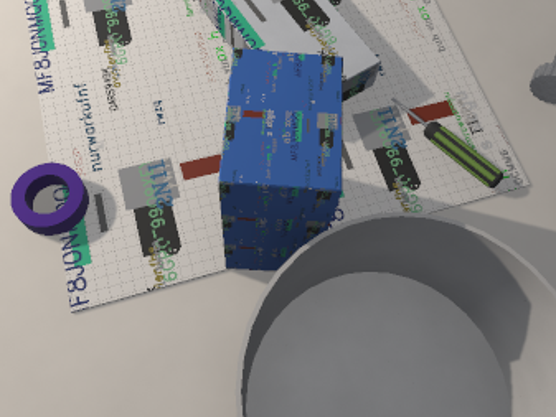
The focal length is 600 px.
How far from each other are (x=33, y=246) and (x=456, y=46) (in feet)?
1.34

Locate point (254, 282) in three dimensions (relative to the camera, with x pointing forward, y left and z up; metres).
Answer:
(0.464, 0.017, -0.055)

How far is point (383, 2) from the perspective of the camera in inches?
22.46

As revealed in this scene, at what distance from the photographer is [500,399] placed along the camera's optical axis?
437mm

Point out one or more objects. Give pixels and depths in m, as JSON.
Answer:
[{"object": "pot", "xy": [444, 398], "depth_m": 0.435}]

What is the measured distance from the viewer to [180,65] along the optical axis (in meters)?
0.53

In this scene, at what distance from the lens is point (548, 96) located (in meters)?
0.53

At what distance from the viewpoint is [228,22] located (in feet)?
1.67

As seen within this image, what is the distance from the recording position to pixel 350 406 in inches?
16.95

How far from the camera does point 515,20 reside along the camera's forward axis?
1.883 ft

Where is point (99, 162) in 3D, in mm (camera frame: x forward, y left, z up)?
(491, 144, 38)

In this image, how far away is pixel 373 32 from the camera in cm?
55.6
